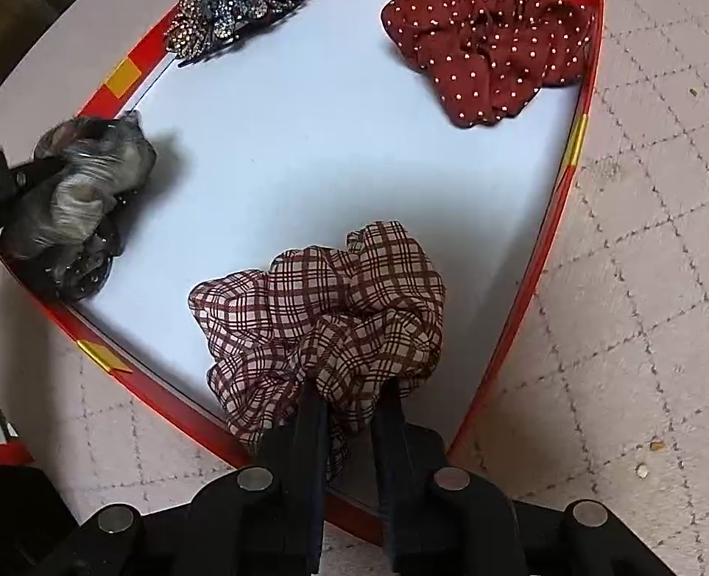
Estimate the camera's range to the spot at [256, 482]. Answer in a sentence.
The depth is 0.073 m.
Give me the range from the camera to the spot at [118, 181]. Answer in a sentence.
It's 0.165 m away.
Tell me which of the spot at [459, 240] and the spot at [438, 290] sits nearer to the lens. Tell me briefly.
Looks like the spot at [438, 290].
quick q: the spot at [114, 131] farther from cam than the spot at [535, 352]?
Yep.
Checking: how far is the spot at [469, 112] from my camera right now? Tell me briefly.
About 0.165 m from the camera.
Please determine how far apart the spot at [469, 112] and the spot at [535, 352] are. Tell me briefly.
About 0.095 m apart.
